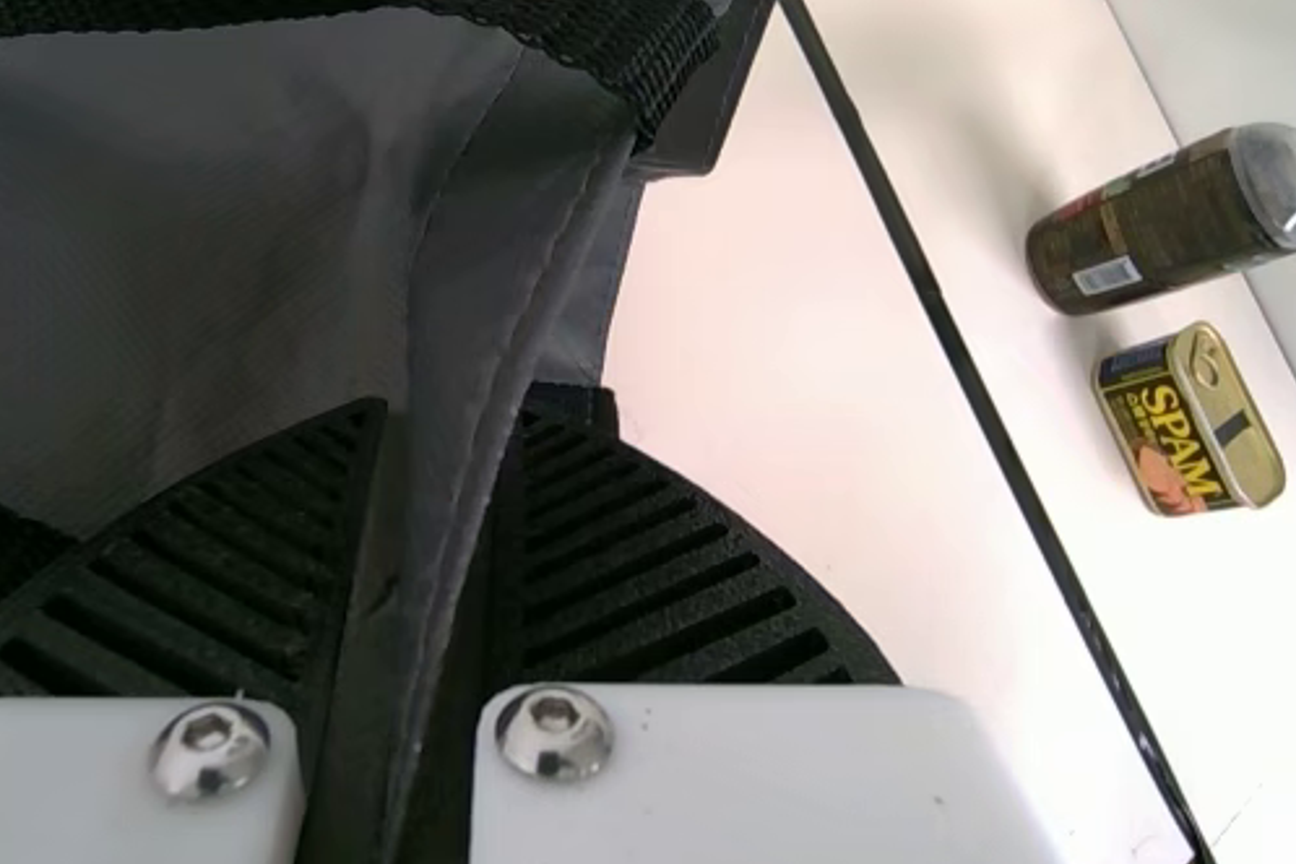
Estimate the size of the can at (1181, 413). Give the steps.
True span ≈ 9.3 cm
Edges: (1147, 344), (1226, 505)
Apparent span = sqrt((1226 - 1147)^2 + (505 - 344)^2) = 179 px
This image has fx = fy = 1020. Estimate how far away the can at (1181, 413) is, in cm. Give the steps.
Distance = focal length * true span / apparent span = 1020 * 9.3 / 179 = 53.0 cm
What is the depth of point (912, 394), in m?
0.507
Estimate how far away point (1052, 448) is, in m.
0.543
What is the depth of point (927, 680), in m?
0.461
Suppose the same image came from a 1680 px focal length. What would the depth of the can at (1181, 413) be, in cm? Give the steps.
Distance = focal length * true span / apparent span = 1680 * 9.3 / 179 = 87.3 cm
